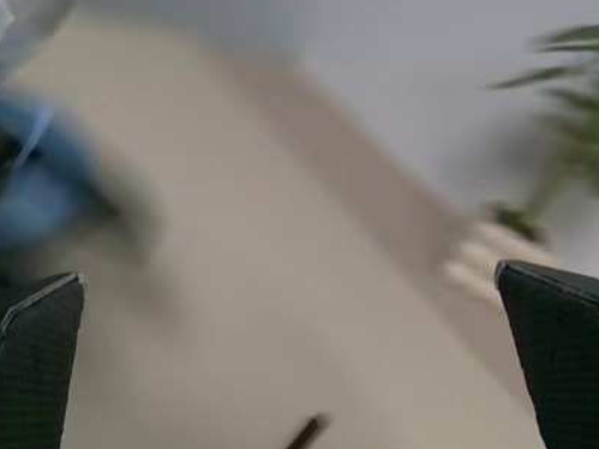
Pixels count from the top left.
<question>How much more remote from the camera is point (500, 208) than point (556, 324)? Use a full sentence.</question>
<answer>The depth gap between point (556, 324) and the farther point (500, 208) is 22.9 inches.</answer>
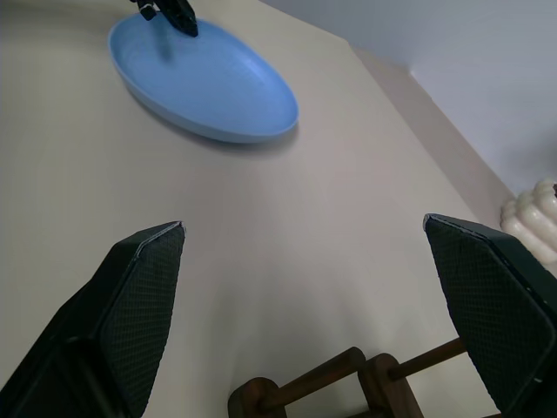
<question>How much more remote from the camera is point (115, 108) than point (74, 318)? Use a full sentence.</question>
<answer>The depth gap between point (74, 318) and the farther point (115, 108) is 8.2 inches.</answer>
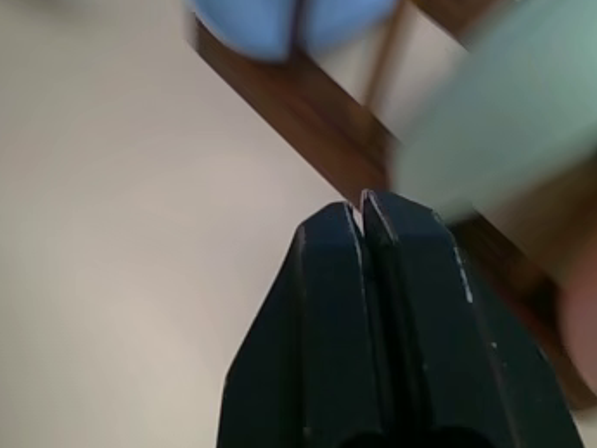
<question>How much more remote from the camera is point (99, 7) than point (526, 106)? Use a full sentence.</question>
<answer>The depth gap between point (526, 106) and the farther point (99, 7) is 6.6 inches.</answer>
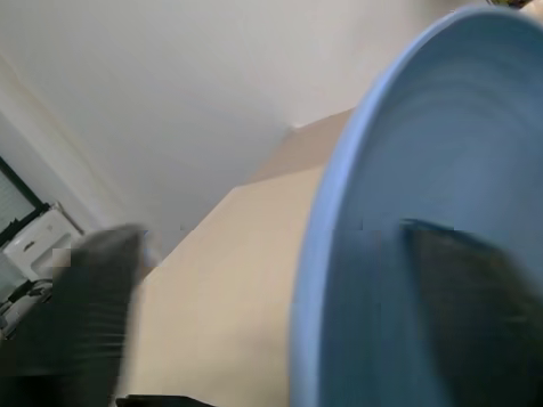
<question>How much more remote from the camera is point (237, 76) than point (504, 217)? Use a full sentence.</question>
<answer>The depth gap between point (504, 217) and the farther point (237, 76) is 30.1 inches.</answer>
